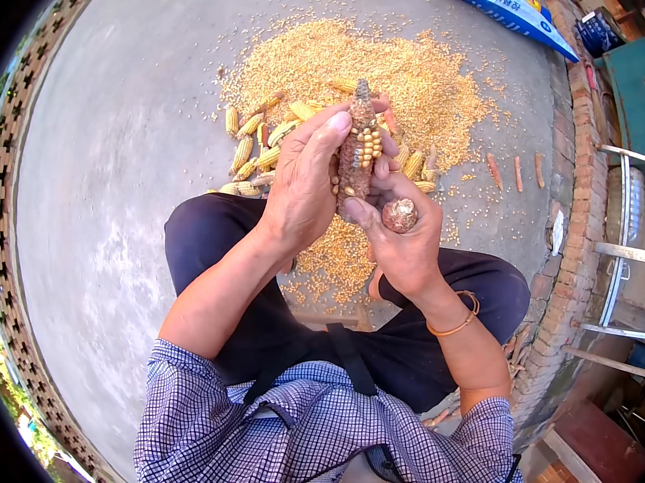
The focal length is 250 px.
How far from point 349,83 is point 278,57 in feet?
0.851

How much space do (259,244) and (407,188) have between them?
0.443 feet

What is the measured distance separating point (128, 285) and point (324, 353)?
0.904 metres

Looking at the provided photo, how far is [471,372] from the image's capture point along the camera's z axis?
0.252 metres

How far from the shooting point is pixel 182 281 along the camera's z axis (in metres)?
0.271

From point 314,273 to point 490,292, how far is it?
21.56 inches

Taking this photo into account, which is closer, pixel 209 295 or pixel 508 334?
pixel 209 295

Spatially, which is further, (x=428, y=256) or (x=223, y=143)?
(x=223, y=143)

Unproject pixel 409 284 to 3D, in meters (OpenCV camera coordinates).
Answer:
(0.077, 0.039, 0.210)

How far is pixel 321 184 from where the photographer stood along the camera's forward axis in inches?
6.87

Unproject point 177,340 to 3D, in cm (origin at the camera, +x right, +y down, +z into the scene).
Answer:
(-17.3, 11.5, 24.0)

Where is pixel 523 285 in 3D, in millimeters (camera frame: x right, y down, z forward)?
(286, 66, 267)

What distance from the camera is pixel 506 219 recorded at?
71.8cm

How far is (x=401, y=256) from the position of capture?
0.206 m

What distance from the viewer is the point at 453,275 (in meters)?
0.362

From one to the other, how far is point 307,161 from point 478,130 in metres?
0.816

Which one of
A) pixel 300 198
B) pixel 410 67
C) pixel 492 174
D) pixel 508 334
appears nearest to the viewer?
pixel 300 198

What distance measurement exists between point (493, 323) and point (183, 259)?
41.8 centimetres

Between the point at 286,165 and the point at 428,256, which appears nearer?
the point at 286,165

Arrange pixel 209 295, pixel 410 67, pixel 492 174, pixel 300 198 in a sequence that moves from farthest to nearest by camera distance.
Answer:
pixel 492 174, pixel 410 67, pixel 209 295, pixel 300 198

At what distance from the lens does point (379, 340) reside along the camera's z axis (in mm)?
402

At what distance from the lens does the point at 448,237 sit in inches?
28.81

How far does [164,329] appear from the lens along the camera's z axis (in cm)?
24.8
